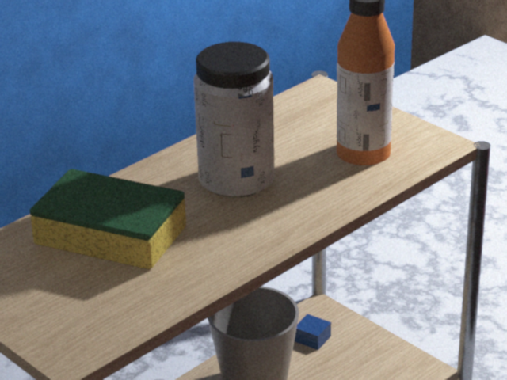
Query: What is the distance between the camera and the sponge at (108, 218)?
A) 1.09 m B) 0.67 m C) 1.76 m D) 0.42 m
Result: A
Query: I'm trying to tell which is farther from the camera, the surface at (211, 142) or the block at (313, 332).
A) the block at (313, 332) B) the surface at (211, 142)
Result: A
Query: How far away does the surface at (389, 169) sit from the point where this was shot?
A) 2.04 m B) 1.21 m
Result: B
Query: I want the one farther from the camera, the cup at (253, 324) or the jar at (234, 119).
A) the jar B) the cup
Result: B
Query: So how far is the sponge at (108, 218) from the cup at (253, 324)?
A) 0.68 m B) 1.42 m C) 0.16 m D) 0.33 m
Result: D
